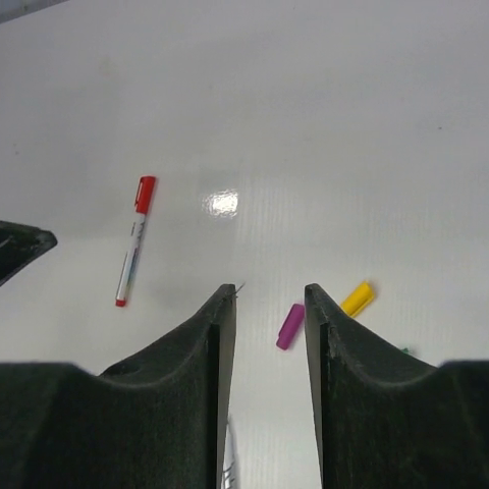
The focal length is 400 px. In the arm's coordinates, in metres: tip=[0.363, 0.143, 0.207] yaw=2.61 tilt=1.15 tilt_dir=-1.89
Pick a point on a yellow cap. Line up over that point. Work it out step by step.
Yellow cap: at (364, 294)
Going straight down, the gripper lands at: (373, 315)
Offset right in the image: about -0.005 m
Offset up in the image: about 0.016 m
Image right, in the arm's axes = (cos(yaw), sin(yaw)) = (cos(2.61), sin(2.61)) = (-0.862, 0.507)
Image up, in the arm's axes = (-sin(yaw), cos(yaw)) = (-0.507, -0.862)
Move = offset right * image right + offset up * image up = -0.005 * (-0.862, 0.507) + 0.016 * (-0.507, -0.862) = (-0.004, -0.016) m
New position = tip + move = (0.363, 0.143) + (-0.004, -0.016) = (0.359, 0.127) m
Distance to move = sqrt((-0.004)^2 + (-0.016)^2) = 0.016 m
Lined up already (within 0.02 m)? 0.016 < 0.02, so yes
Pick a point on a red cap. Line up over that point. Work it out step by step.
Red cap: at (147, 182)
Going straight down, the gripper lands at: (373, 315)
Offset right in the image: about -0.226 m
Offset up in the image: about 0.143 m
Image right, in the arm's axes = (cos(yaw), sin(yaw)) = (cos(2.61), sin(2.61)) = (-0.862, 0.507)
Image up, in the arm's axes = (-sin(yaw), cos(yaw)) = (-0.507, -0.862)
Move = offset right * image right + offset up * image up = -0.226 * (-0.862, 0.507) + 0.143 * (-0.507, -0.862) = (0.122, -0.238) m
New position = tip + move = (0.363, 0.143) + (0.122, -0.238) = (0.485, -0.095) m
Distance to move = sqrt(0.122^2 + (-0.238)^2) = 0.267 m
Lined up already (within 0.02 m)? 0.267 >= 0.02, so no
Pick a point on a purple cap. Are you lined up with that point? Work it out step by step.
Purple cap: at (293, 320)
Going straight down, the gripper lands at: (373, 315)
Offset right in the image: about -0.064 m
Offset up in the image: about -0.003 m
Image right, in the arm's axes = (cos(yaw), sin(yaw)) = (cos(2.61), sin(2.61)) = (-0.862, 0.507)
Image up, in the arm's axes = (-sin(yaw), cos(yaw)) = (-0.507, -0.862)
Move = offset right * image right + offset up * image up = -0.064 * (-0.862, 0.507) + (-0.003) * (-0.507, -0.862) = (0.057, -0.030) m
New position = tip + move = (0.363, 0.143) + (0.057, -0.030) = (0.420, 0.113) m
Distance to move = sqrt(0.057^2 + (-0.030)^2) = 0.064 m
Lined up (within 0.02 m)? 0.064 >= 0.02, so no
